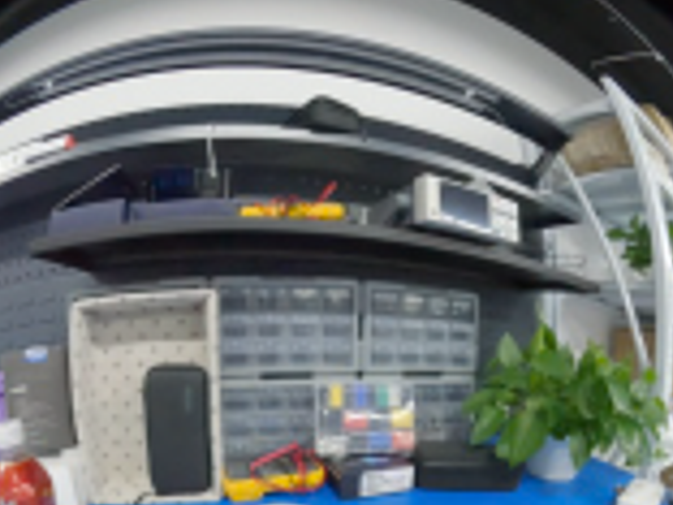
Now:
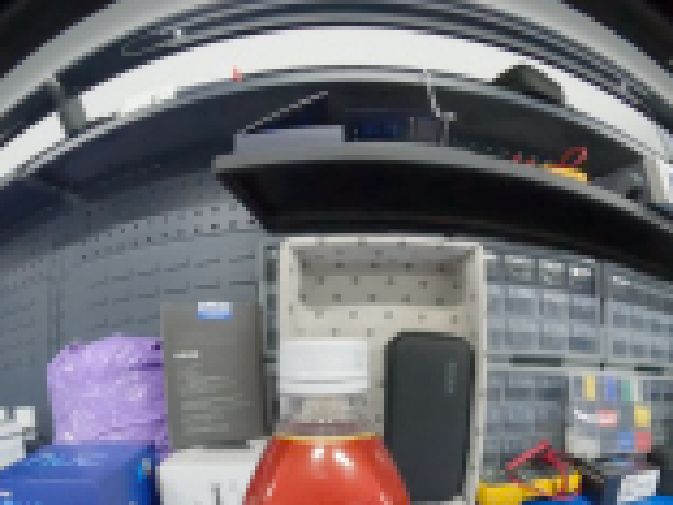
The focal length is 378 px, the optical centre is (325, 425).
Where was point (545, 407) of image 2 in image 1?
[298, 414]
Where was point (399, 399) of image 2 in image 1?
[151, 417]
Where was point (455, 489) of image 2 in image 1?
[205, 484]
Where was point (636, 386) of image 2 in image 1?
[394, 391]
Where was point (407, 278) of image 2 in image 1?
[169, 318]
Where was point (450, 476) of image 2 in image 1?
[199, 474]
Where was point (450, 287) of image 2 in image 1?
[204, 322]
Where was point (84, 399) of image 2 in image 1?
out of view
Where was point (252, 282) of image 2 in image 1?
hidden
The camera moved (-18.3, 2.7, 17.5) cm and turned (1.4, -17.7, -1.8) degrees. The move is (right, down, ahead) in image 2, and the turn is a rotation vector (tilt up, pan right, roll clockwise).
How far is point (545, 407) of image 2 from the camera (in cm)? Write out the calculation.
Match in image 1: (298, 414)
Lens distortion: too large to triangulate
Depth by eye ≈ 53.3 cm
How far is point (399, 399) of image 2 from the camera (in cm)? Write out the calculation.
Match in image 1: (151, 417)
Lens distortion: too large to triangulate
Depth by eye ≈ 44.8 cm
